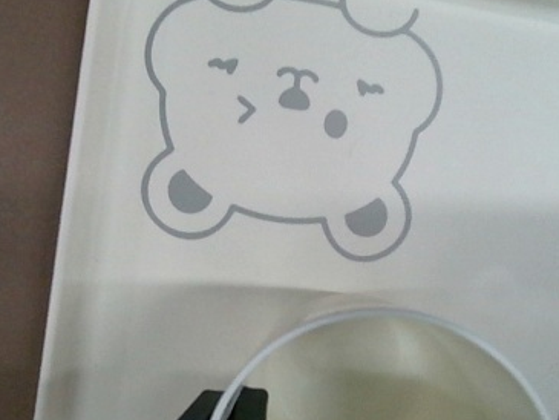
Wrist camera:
**How far away does the spot at pixel (126,62) sit from the point where this was shot? I need it in centimetres. Leave out the unit.**
19.6

**Please give distance of the spot at pixel (391,379) from the spot at pixel (299,193). I need it in centimetres. Leave out the unit.**
7.1

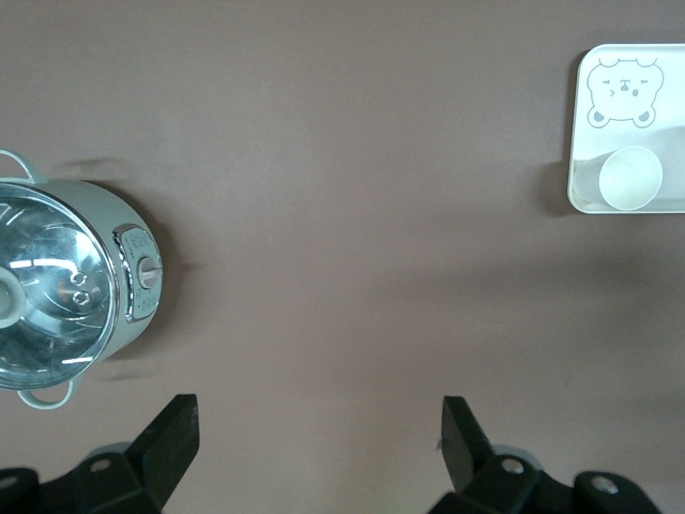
**How far away does the spot at pixel (249,19) sit from the point where this was shot? I need it in centimetres. Leave out the unit.**
54.4

**Please give distance of the spot at pixel (386,199) from the spot at pixel (328,359). I need it in centimetres. Leave out the unit.**
25.2

